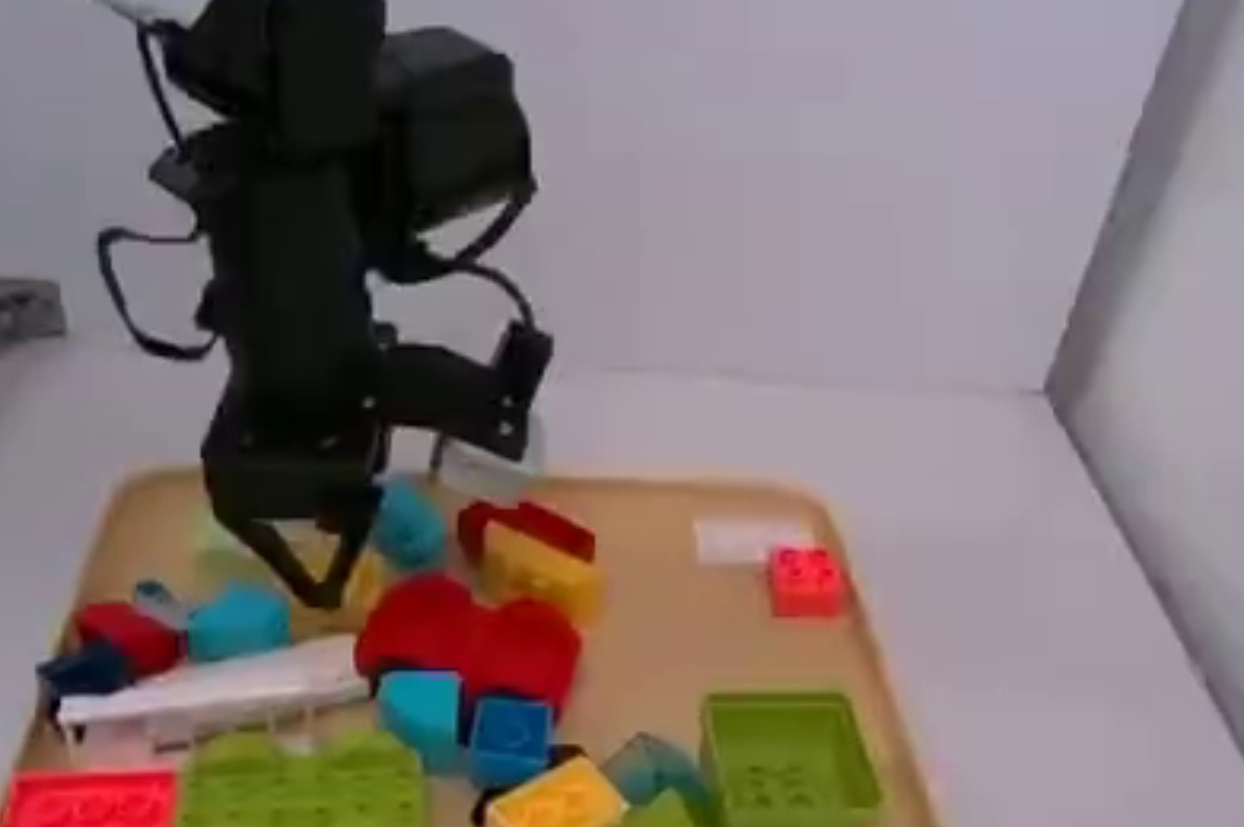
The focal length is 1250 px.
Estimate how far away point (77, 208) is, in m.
0.720
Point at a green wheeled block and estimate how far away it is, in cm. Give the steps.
Pixel: (303, 806)
Opposite edges: (172, 815), (426, 809)
Span in pixels = √((426 − 172)² + (815 − 809)²) = 254 px
Real span ≈ 9.6 cm
Distance = focal length × real span / span in pixels = 1250 × 9.6 / 254 = 47.2 cm
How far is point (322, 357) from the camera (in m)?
0.472
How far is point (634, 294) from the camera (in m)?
0.769
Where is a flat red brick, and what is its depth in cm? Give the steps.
Pixel: (90, 812)
Opposite edges: (0, 816), (172, 810)
Span in pixels = √((172 − 0)² + (816 − 810)²) = 172 px
Real span ≈ 6.6 cm
Distance = focal length × real span / span in pixels = 1250 × 6.6 / 172 = 48.0 cm
